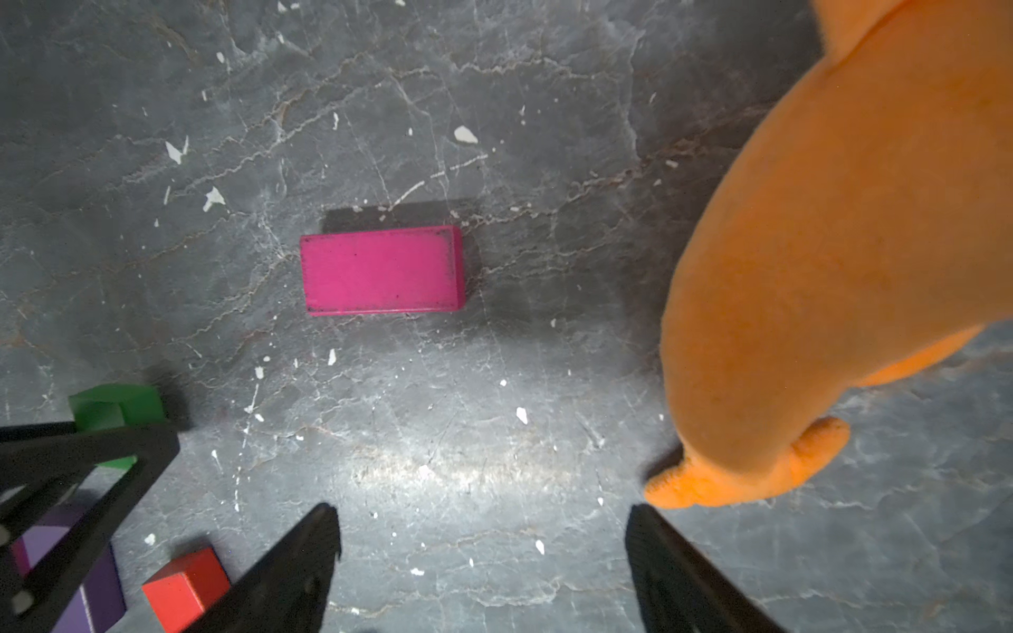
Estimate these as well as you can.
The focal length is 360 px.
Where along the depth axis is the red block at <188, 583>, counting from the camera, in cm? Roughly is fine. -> 17 centimeters from the camera.
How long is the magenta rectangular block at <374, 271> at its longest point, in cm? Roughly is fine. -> 6 centimeters or so.
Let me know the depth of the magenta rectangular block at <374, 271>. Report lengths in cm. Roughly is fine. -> Looks like 13 centimeters.
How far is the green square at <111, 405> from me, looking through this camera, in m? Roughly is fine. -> 0.14 meters.
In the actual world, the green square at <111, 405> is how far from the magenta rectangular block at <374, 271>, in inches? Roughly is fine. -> About 5 inches.
